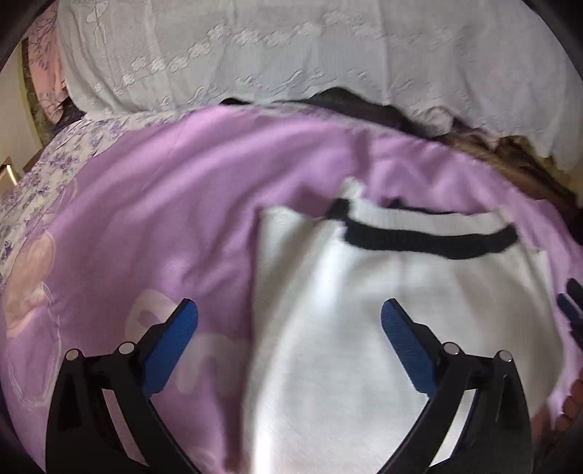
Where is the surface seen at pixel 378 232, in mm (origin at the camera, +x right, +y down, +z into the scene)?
(81, -6, 188)

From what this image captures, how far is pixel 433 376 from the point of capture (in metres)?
0.056

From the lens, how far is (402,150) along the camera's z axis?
0.878ft

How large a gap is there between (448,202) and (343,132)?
6.78 inches

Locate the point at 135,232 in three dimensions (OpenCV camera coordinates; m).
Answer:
(-0.146, -0.007, 0.179)

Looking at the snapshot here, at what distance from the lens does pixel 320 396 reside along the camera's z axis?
0.110 meters

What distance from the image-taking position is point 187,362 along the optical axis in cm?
11.4

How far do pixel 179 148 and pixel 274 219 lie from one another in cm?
19.1

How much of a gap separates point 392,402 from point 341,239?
130 mm

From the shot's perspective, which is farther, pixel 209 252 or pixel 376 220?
pixel 376 220

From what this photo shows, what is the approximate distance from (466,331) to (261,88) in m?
0.517

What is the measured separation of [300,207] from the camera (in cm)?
20.7

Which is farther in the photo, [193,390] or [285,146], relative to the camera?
[285,146]

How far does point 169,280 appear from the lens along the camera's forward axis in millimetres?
149

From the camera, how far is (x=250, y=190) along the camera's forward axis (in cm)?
21.0

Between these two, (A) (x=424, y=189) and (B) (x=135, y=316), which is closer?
(B) (x=135, y=316)

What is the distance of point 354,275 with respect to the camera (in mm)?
169

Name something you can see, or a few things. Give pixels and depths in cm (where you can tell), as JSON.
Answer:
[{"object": "black ribbed trim band", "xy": [388, 239]}, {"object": "lilac fleece blanket", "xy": [182, 204], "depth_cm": 20.2}, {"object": "purple floral sheet", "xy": [33, 193]}, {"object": "white lace-patterned cover", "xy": [292, 55]}]
